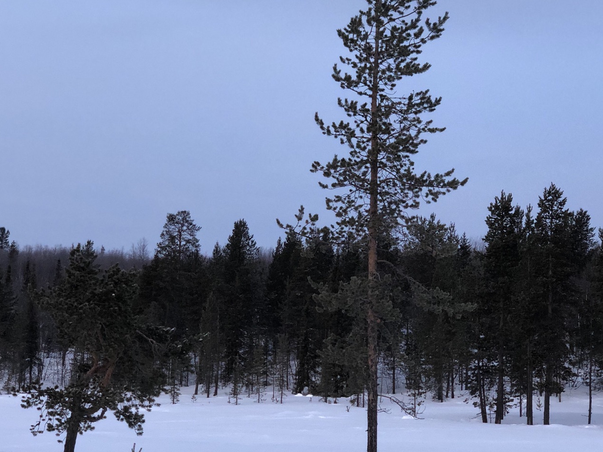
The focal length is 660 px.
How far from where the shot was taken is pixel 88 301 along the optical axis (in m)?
19.2

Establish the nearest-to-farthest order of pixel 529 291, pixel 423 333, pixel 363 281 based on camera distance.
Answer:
pixel 363 281
pixel 529 291
pixel 423 333

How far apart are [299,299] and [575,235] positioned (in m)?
33.3

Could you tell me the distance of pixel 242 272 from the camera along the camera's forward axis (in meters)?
79.2

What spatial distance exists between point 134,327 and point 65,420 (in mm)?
3456

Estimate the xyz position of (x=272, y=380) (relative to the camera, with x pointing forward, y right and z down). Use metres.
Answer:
(76.71, -3.37, 18.03)

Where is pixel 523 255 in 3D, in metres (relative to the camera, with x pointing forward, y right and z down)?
(46.70, 15.73, 2.11)

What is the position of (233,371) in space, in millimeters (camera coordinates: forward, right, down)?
(70320, -7225, 15559)

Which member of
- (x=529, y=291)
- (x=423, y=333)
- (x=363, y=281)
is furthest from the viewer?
(x=423, y=333)

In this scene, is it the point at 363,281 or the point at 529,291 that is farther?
the point at 529,291

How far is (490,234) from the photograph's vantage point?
162 feet

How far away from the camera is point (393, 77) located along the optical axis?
19.3 meters

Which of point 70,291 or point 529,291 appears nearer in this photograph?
point 70,291

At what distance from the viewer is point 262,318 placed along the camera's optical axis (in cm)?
7905

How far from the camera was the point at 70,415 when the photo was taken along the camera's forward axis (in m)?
19.9

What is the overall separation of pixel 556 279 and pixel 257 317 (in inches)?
1632

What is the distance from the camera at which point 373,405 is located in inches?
721

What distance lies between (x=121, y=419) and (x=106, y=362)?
5.96 feet

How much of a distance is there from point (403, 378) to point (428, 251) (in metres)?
58.8

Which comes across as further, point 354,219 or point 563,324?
point 563,324

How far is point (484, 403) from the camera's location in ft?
153

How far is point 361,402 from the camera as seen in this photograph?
6197 centimetres

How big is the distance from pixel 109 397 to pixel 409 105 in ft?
40.0
